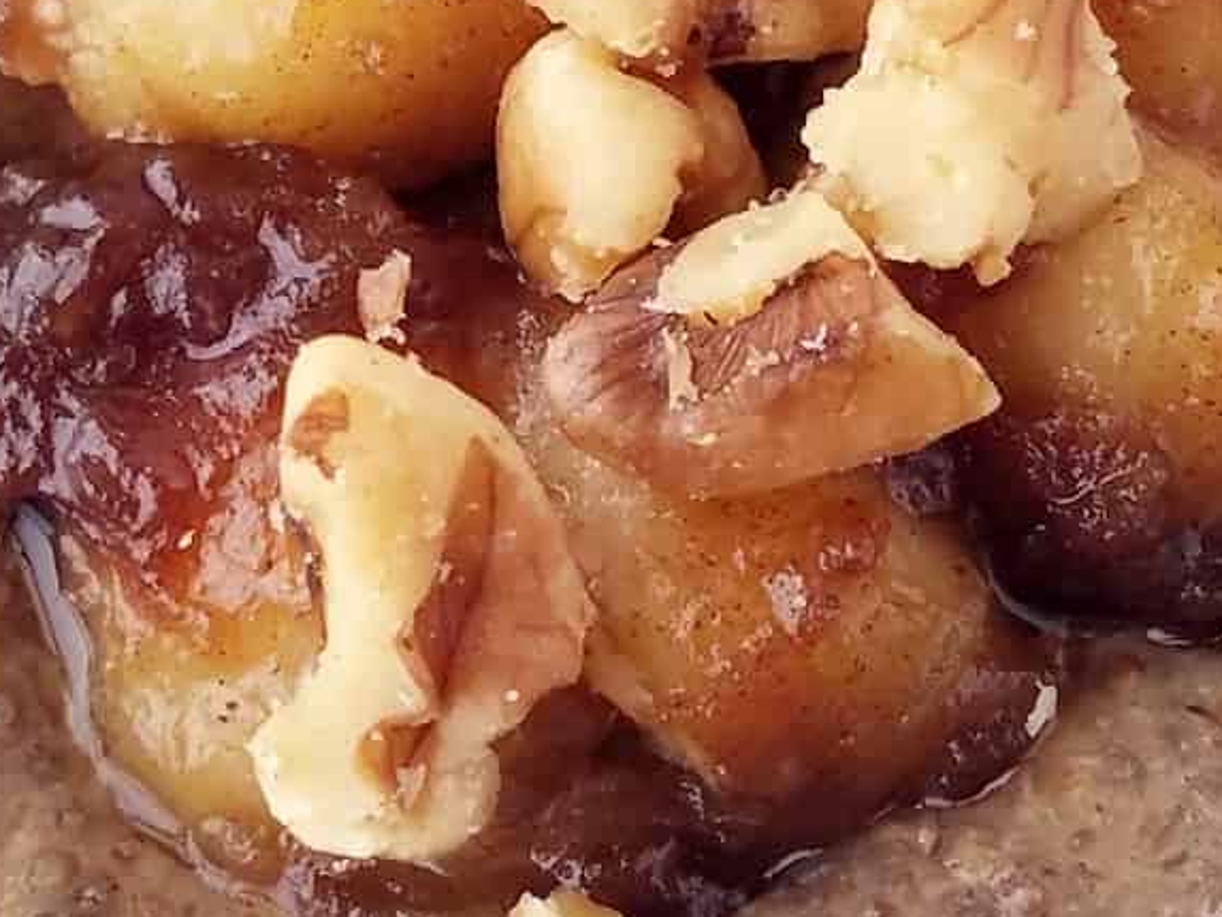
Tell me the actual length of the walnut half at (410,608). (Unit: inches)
0.7

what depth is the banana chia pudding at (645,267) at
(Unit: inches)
7.5

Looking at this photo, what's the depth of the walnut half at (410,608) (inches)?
7.2

